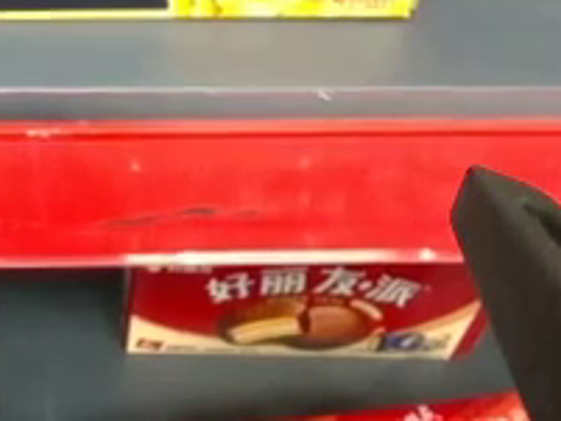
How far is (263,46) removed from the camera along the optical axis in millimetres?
258

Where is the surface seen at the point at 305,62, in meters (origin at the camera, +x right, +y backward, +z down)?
(0.005, -0.257, -0.040)

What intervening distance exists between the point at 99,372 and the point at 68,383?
0.076 ft

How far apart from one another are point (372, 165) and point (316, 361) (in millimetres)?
437

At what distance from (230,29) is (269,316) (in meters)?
0.400

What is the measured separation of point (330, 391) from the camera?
66.2 centimetres

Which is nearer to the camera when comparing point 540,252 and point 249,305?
point 540,252

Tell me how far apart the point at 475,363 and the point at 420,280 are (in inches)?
4.22

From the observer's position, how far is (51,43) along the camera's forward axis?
0.243m

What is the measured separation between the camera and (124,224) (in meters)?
0.241

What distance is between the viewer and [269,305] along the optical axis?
2.069 feet

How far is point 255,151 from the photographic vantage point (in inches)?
9.55

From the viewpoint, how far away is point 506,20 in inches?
11.20

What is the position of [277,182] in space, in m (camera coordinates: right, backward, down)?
(-0.002, -0.248, -0.007)

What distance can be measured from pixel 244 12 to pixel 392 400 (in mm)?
453

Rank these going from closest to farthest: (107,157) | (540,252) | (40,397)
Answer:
(540,252) < (107,157) < (40,397)

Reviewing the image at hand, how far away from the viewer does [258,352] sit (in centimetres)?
66.8

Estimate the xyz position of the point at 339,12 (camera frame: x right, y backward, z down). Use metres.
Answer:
(0.015, -0.270, -0.056)

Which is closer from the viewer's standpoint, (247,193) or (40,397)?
(247,193)

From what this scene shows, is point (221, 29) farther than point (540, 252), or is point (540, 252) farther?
point (221, 29)

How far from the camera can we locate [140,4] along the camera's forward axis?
0.827 ft

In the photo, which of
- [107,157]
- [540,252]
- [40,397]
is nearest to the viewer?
[540,252]

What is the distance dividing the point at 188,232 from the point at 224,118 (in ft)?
0.105
